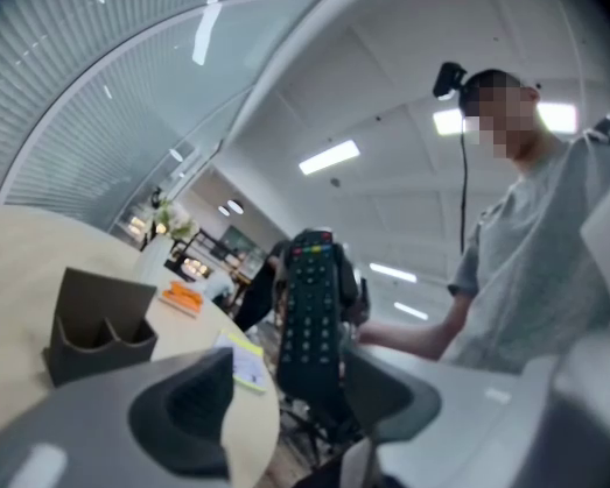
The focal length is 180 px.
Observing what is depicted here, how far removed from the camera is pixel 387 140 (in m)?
2.52

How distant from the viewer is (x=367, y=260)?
544.3 cm

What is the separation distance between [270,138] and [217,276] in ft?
10.09

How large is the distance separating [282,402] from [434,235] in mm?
3886

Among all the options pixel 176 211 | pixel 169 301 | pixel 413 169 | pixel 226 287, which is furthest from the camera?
pixel 413 169

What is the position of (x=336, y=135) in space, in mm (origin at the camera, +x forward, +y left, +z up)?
(2958, -586, 1969)

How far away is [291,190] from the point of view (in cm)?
423.7

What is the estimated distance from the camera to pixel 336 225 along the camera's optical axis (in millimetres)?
4868

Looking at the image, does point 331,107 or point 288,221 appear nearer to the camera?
point 331,107

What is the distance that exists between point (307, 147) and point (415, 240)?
120.03 inches

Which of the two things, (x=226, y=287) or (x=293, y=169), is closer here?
(x=226, y=287)

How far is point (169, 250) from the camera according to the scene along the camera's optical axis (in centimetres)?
42.5

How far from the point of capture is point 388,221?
3854 millimetres

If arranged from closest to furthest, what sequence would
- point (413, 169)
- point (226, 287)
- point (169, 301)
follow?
point (169, 301) < point (226, 287) < point (413, 169)

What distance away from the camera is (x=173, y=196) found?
8.406 feet

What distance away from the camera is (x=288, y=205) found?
4205 millimetres

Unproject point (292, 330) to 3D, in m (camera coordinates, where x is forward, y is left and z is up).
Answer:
(0.121, 0.009, -0.064)

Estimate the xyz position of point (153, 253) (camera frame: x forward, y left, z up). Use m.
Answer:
(0.378, 0.407, -0.017)

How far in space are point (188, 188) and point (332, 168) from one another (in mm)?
2954

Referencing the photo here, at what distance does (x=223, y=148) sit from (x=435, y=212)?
4.11 meters

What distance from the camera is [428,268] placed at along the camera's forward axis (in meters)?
3.98

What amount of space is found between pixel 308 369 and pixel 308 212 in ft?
15.07
